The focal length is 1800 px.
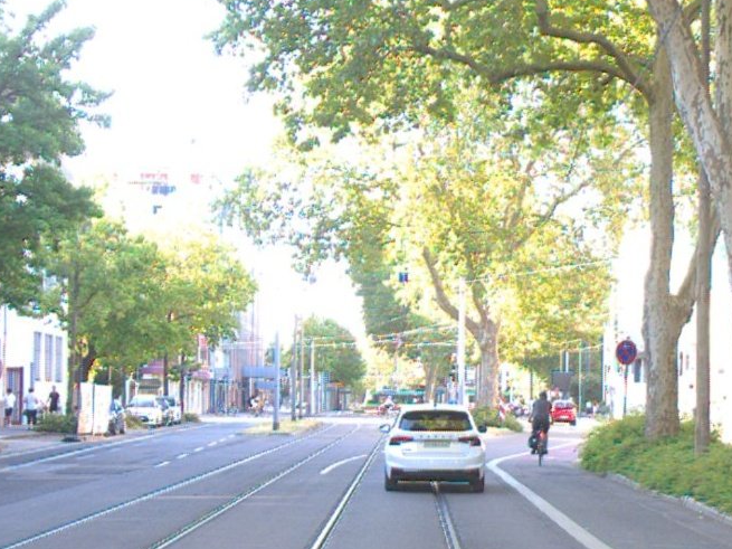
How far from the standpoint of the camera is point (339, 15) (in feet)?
125

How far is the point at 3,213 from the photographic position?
173ft

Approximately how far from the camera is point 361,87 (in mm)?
41643

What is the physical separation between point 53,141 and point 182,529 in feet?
104

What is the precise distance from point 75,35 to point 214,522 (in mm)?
32598

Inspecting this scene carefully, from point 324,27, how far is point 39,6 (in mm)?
13534

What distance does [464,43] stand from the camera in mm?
41920

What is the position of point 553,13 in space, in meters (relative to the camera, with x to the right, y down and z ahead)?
(4.44, -5.84, 42.75)

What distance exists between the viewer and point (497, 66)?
41182 millimetres

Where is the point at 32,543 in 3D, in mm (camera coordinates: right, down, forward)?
(-3410, 2633, 18575)

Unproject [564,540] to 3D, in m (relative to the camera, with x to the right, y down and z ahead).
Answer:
(2.17, 2.76, 19.46)

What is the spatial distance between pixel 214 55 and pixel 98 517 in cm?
2093

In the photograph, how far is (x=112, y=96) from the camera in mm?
53372

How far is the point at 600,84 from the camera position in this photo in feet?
138

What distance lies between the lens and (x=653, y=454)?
113 ft

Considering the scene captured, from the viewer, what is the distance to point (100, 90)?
175ft
